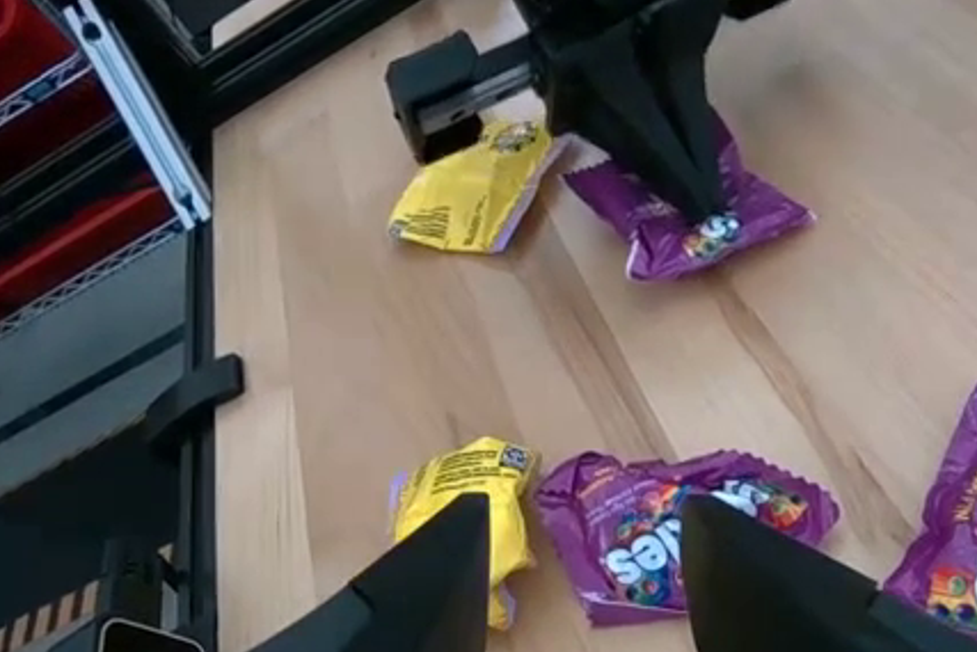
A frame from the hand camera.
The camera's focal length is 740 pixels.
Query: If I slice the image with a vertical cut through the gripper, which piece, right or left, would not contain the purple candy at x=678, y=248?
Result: left
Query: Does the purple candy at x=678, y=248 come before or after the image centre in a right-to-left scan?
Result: before
